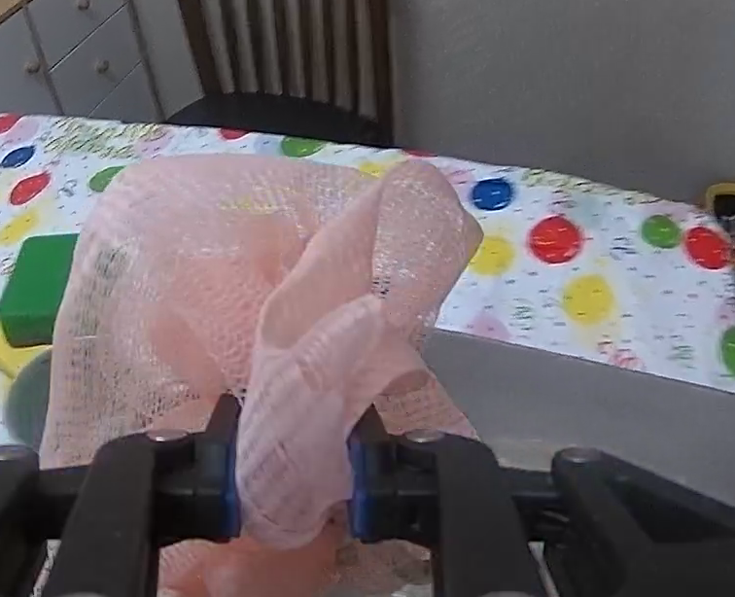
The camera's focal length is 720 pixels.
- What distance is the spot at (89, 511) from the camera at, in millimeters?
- It's roughly 71 millimeters from the lens.
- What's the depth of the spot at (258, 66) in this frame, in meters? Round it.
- Approximately 1.35 meters.
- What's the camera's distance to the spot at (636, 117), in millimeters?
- 1264 millimeters or so.
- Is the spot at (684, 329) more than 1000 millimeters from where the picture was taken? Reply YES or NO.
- NO
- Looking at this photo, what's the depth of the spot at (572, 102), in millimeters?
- Its depth is about 1278 millimeters.
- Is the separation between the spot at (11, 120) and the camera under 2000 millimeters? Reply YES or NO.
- YES
